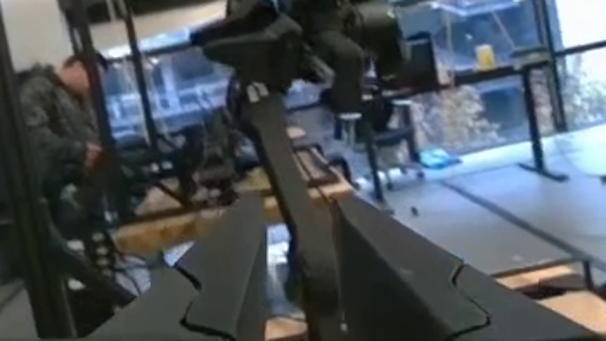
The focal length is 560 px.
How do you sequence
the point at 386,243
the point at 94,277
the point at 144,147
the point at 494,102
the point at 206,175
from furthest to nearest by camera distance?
the point at 494,102
the point at 144,147
the point at 206,175
the point at 94,277
the point at 386,243

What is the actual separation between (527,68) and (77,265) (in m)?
4.477

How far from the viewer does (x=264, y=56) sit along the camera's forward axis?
1.531ft

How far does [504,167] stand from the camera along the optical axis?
503.3 centimetres

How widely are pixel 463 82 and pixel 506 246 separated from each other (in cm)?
149.7

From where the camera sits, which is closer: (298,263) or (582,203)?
(298,263)

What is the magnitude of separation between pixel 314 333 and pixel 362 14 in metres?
0.468

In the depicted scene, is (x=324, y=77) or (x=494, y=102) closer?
(x=324, y=77)

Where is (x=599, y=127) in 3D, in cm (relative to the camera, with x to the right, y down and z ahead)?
(243.5, -36.8, 482.9)

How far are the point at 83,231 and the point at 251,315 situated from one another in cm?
190.7

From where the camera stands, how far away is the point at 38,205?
2.379ft

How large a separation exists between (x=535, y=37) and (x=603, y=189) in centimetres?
132.9

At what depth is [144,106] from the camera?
2.818 metres

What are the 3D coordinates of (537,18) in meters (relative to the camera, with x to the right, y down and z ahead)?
(1.874, -1.229, 4.594)

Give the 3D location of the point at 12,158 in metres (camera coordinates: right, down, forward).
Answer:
(-0.375, -0.015, 0.704)

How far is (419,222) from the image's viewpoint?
403.5cm

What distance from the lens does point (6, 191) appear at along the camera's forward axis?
71.2 cm

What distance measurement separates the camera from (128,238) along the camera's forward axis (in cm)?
174.6

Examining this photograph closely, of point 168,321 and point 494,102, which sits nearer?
point 168,321

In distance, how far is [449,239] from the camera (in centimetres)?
361.1

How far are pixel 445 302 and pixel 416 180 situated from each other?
16.663 ft

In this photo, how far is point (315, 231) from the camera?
78.7cm

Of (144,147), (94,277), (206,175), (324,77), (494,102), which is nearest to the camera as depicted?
(324,77)
